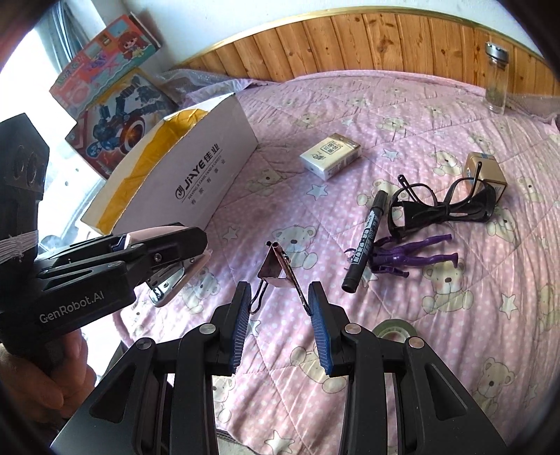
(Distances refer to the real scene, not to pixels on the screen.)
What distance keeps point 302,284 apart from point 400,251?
4.14 inches

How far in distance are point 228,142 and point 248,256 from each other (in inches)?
7.47

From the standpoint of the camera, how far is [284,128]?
41.1 centimetres

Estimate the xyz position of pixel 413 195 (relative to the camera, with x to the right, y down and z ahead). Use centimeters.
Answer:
(13.5, -3.6, 18.1)

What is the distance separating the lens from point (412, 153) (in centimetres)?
26.3

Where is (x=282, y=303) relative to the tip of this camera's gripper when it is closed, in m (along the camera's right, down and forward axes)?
(0.005, 0.036, 0.080)

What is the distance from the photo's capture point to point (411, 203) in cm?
17.7

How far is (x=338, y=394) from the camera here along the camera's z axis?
140 millimetres

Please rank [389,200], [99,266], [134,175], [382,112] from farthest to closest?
[134,175] → [382,112] → [389,200] → [99,266]

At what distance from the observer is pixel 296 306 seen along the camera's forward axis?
20.4 centimetres

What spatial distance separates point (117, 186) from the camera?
35.1cm

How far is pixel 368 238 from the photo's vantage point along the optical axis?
0.20 meters

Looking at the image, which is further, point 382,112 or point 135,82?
point 135,82

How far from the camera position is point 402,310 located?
0.16 m

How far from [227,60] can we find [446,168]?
80.9cm

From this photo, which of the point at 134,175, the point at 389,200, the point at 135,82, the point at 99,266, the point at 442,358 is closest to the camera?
the point at 99,266

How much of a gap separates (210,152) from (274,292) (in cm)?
21.7

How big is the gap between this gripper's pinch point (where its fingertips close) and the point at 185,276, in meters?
0.06

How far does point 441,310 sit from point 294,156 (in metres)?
0.30

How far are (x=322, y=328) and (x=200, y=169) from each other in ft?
0.89

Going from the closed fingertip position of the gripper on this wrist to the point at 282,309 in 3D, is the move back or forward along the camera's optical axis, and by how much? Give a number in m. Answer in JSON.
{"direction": "forward", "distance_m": 0.077}

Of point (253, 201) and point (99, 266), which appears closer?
point (99, 266)

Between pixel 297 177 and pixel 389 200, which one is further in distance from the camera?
pixel 297 177

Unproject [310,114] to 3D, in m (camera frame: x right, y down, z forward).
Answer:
(0.072, -0.251, 0.412)

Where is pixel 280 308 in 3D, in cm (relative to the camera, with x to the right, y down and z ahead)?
(0.4, 7.7, 20.8)

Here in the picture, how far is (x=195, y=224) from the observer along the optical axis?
295mm

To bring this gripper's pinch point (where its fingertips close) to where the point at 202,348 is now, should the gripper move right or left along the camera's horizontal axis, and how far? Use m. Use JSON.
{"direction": "left", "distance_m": 0.029}
